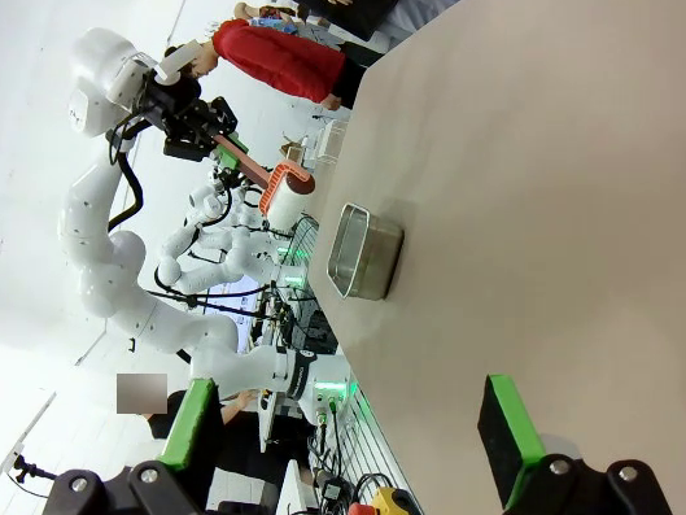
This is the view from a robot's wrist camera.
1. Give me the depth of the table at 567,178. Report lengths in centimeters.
About 33.0 cm.
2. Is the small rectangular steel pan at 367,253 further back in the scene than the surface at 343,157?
No.
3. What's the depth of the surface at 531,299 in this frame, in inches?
About 13.5 in.
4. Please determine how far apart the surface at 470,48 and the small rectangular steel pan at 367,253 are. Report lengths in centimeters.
About 30.8 cm.
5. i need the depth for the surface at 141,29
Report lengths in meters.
About 3.731 m.
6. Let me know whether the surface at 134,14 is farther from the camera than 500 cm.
No.
